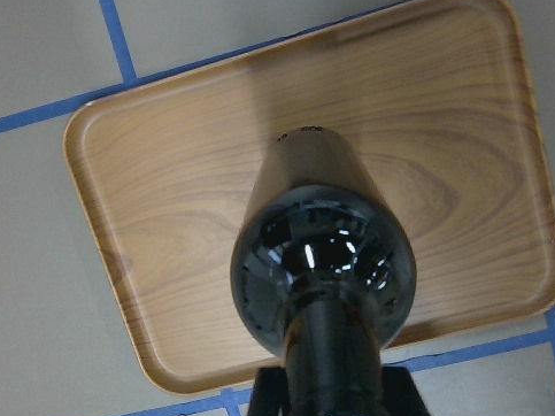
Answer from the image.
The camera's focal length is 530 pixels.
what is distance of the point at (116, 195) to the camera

I'd estimate 38.2 cm.

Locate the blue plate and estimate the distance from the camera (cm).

I don't see the blue plate anywhere in the frame.

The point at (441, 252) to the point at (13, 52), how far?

About 32.8 cm.

